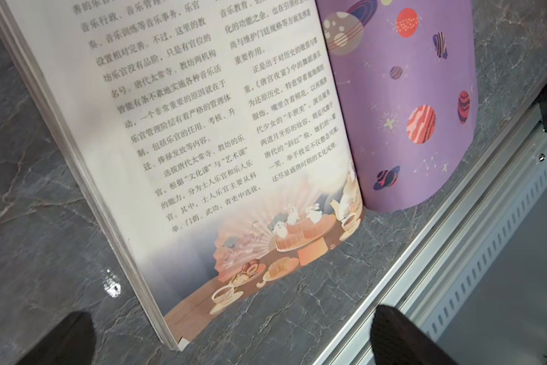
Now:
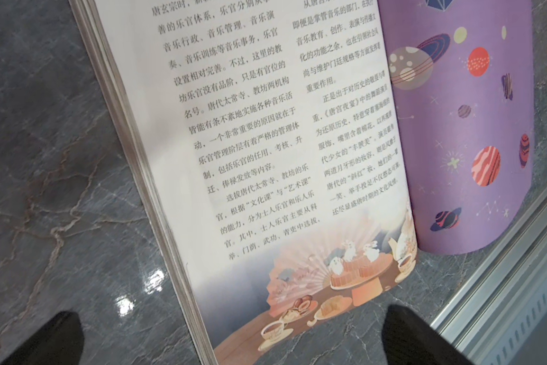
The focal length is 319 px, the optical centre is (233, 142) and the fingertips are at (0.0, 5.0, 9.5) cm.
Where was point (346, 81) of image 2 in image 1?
[275, 50]
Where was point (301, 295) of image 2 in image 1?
[248, 260]
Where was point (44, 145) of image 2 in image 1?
out of view
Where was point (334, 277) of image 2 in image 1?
[280, 241]
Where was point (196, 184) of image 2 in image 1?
[131, 162]
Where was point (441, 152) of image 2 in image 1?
[377, 113]
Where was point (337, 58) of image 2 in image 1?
[264, 28]
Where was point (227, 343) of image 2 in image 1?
[177, 310]
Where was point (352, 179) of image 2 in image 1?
[289, 146]
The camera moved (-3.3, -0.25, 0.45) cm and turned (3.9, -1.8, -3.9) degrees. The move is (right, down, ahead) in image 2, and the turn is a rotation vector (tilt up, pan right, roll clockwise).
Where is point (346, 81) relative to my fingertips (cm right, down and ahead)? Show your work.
In image 1: (275, 50)
Lens distortion: small
Without the rotation = (275, 50) rotated by (-3.9, 1.8, 3.9) degrees = (290, 76)
Disparity in x = 290 - 346 = -56 px
Pixels from centre = 290 - 233 = 57 px
Depth = (focal length · move right - pixels from centre · move ahead) / disparity = (319 · (-3.3) - 57 · 0.45) / (-56) = (-1052.7 - 25.65) / (-56) = -1078.35 / (-56) = 19.3 cm
Right of the camera ≈ 6.8 cm
Down from the camera ≈ -3.5 cm
Offset = (right, down, depth) - fingertips = (6.8, -3.5, 19.3) - (0.0, 5.0, 9.5) = (6.8, -8.5, 9.8) cm
If I closed now, would that point be between the fingertips? no
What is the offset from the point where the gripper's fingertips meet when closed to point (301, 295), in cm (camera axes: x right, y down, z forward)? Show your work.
In image 1: (248, 260)
Lens distortion: small
Without the rotation = (248, 260) rotated by (-3.9, 1.8, 3.9) degrees = (250, 287)
Disparity in x = 250 - 301 = -51 px
Pixels from centre = 250 - 233 = 17 px
Depth = (focal length · move right - pixels from centre · move ahead) / disparity = (319 · (-3.3) - 17 · 0.45) / (-51) = (-1052.7 - 7.65) / (-51) = -1060.35 / (-51) = 20.8 cm
Right of the camera ≈ 4.4 cm
Down from the camera ≈ 9.4 cm
Offset = (right, down, depth) - fingertips = (4.4, 9.4, 20.8) - (0.0, 5.0, 9.5) = (4.4, 4.4, 11.3) cm
If I closed now, would that point be between the fingertips? no
